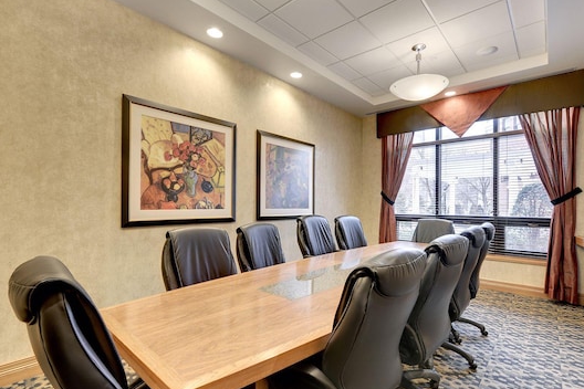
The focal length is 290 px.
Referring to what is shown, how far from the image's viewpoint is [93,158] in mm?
2428

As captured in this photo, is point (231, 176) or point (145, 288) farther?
point (231, 176)

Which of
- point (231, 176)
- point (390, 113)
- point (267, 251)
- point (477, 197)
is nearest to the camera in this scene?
point (267, 251)

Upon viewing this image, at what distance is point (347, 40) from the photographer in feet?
10.3

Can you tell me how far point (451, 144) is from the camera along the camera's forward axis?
455cm

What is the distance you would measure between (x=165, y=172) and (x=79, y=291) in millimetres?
2162

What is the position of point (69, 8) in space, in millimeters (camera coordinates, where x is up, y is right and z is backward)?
(1415, -1678, -2311)

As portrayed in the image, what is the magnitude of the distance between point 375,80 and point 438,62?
86 centimetres

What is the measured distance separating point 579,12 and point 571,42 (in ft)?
1.98

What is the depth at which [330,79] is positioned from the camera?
392 cm

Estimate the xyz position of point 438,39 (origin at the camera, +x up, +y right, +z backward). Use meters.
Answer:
(1.66, 1.57, -3.02)

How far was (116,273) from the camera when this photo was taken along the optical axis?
8.36 ft

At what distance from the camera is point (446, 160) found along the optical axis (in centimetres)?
460

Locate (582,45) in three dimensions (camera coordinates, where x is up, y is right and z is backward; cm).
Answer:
(152, 296, -278)

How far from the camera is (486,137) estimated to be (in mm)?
4165

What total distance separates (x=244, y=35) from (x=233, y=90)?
2.13 feet

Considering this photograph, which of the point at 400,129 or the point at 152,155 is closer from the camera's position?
the point at 152,155

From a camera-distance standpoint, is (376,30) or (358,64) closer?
(376,30)

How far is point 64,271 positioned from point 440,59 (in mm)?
4017

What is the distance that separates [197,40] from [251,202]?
6.07 ft

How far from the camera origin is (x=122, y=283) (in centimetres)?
258

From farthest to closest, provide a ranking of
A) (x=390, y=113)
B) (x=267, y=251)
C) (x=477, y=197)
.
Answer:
(x=390, y=113)
(x=477, y=197)
(x=267, y=251)

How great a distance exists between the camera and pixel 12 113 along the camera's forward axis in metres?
2.10
